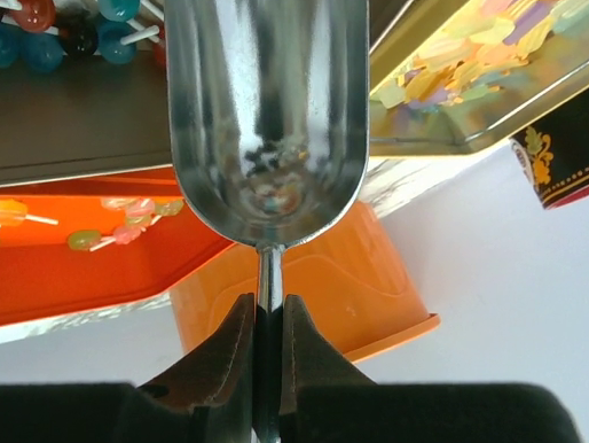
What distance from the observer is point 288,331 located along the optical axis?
0.340 feet

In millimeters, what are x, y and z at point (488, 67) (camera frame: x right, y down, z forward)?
(125, -99, 293)

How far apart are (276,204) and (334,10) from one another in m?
0.06

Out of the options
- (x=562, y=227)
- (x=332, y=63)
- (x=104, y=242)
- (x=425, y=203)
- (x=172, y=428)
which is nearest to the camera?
(x=172, y=428)

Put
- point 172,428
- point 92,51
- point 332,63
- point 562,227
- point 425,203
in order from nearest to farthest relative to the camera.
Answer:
1. point 172,428
2. point 332,63
3. point 92,51
4. point 562,227
5. point 425,203

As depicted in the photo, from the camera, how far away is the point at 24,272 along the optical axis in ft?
1.01

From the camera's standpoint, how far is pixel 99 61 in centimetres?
18.7

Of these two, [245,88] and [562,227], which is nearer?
[245,88]

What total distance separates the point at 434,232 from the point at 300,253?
31.7 centimetres

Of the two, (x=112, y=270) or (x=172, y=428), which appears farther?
(x=112, y=270)

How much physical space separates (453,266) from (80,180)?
58.0cm

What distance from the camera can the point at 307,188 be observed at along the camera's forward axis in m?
0.14

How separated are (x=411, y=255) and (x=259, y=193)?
59.8 centimetres

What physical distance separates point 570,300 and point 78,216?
0.55 metres

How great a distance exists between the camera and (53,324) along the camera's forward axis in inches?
22.65

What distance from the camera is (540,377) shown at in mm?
570

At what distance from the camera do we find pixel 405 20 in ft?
0.55

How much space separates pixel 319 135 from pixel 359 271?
0.978 feet

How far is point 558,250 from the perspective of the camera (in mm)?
555

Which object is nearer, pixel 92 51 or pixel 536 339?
pixel 92 51

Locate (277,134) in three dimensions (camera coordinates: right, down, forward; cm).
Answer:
(-0.5, -2.6, 13.9)

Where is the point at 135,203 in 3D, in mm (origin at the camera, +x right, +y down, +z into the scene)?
(-111, -12, 315)

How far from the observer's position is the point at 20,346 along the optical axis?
0.62 m
